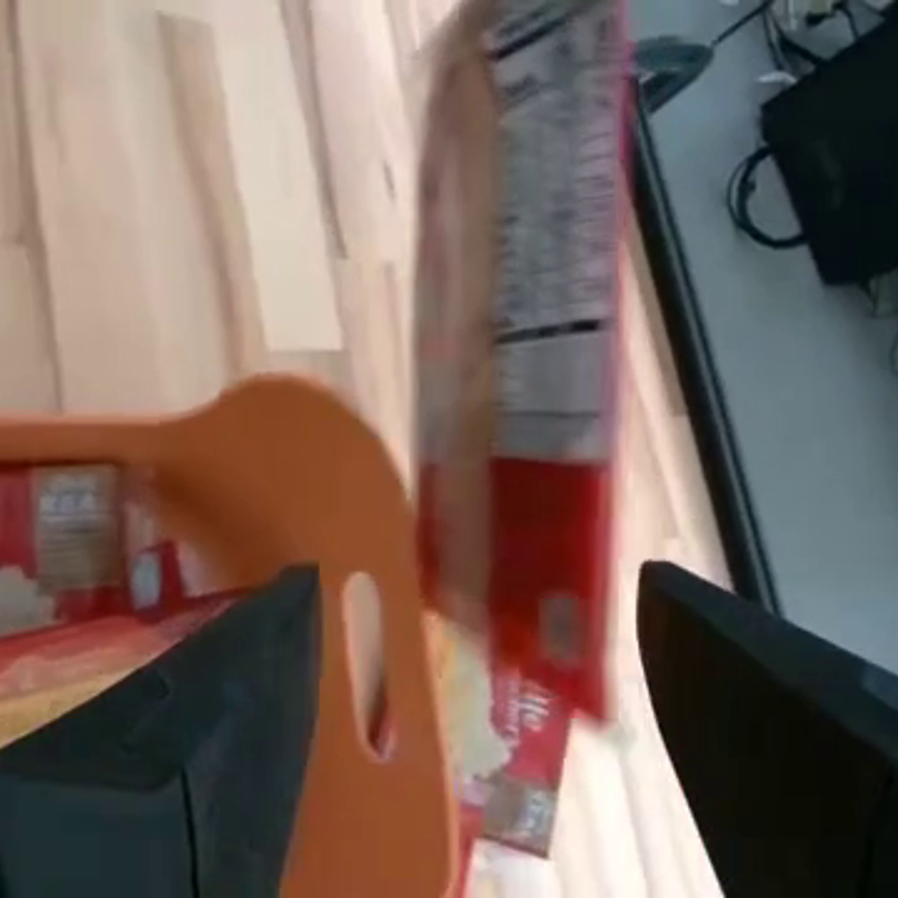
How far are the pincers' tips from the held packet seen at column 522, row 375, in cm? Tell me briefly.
About 8.1cm straight-line.
